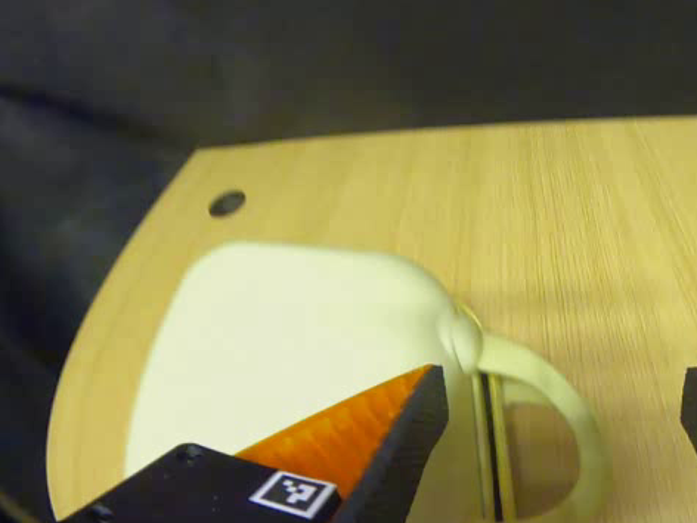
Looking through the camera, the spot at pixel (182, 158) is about 70.5 centimetres away.
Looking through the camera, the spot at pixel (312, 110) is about 56.5 centimetres away.
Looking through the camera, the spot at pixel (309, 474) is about 9.2 centimetres away.
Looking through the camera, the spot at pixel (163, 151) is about 70.4 centimetres away.
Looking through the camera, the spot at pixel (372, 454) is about 10.0 centimetres away.
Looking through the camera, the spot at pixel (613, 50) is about 39.3 centimetres away.
